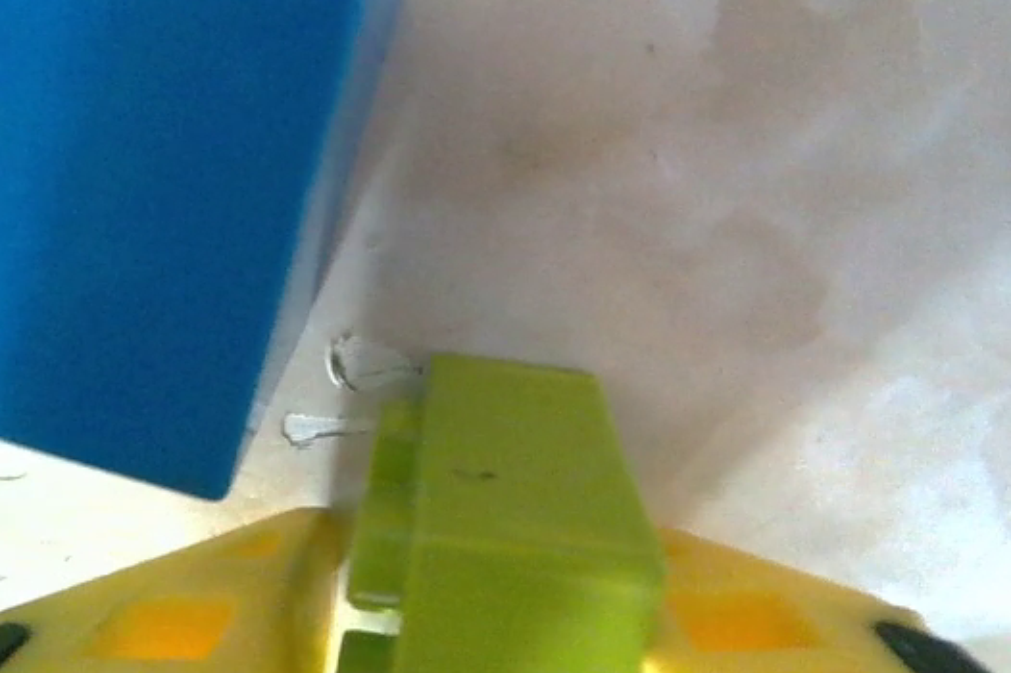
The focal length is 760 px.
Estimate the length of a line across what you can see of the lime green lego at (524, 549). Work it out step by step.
Physical size ≈ 2.6 cm
Opposite edges: (357, 529), (662, 567)
Apparent size = √((662 - 357)² + (567 - 529)²) = 307 px
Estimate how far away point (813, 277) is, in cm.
8.1
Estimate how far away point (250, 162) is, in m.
0.05
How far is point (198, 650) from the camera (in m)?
0.07
